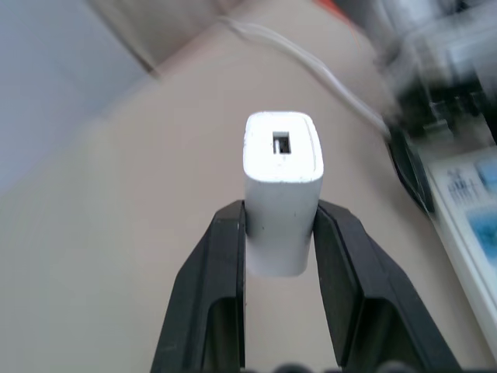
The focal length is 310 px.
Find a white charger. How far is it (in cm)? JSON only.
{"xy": [283, 167], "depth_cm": 8.6}
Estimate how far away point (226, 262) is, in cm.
6.8
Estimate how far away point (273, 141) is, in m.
0.097
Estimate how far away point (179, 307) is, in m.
0.062
